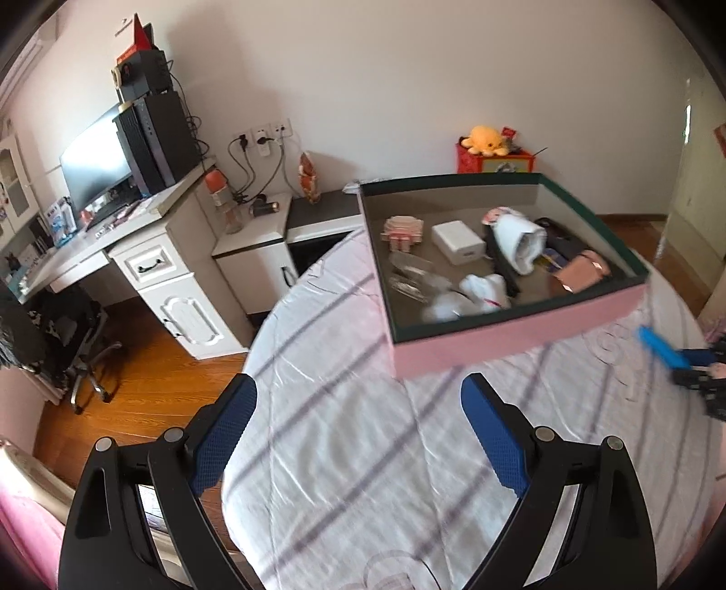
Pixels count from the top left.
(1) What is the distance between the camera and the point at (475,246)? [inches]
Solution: The point at (475,246) sits about 10.6 in away.
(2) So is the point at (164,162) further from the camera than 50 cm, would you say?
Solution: Yes
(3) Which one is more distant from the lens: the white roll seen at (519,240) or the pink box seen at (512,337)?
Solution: That's the white roll.
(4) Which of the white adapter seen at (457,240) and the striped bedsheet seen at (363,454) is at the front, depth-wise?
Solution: It's the striped bedsheet.
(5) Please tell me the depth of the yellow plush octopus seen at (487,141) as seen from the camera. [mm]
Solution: I'd say 926 mm.
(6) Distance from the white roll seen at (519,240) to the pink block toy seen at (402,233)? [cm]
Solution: Somewhere around 12.7 cm.
